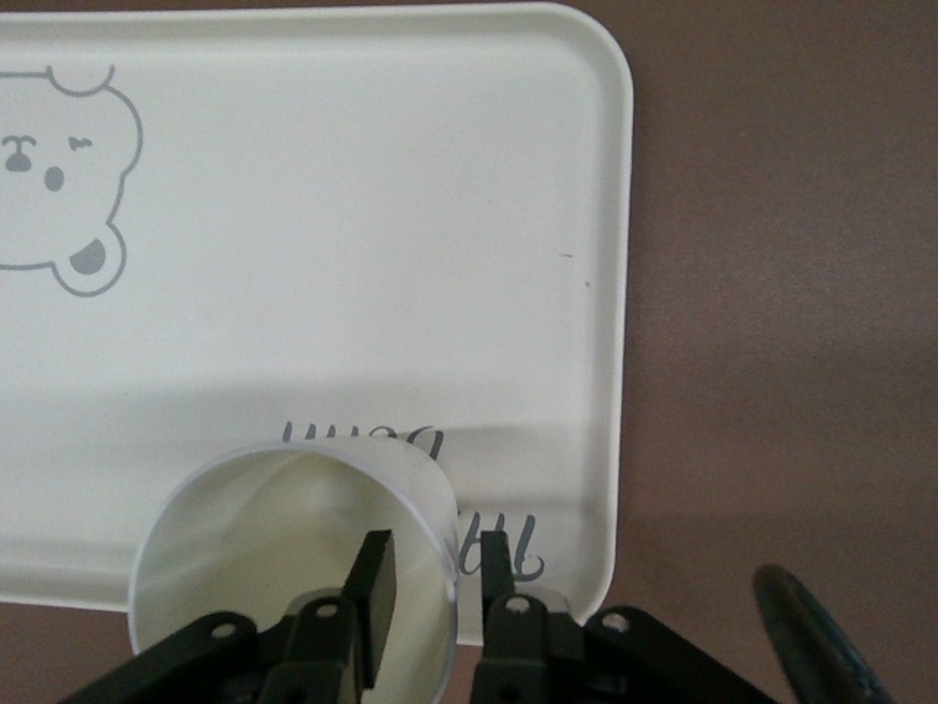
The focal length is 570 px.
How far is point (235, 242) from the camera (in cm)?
21.3
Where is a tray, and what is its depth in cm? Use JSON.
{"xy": [295, 226], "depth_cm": 21.1}
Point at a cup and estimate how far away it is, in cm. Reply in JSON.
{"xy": [266, 528], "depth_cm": 18.3}
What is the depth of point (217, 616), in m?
0.11
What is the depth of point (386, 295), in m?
0.21
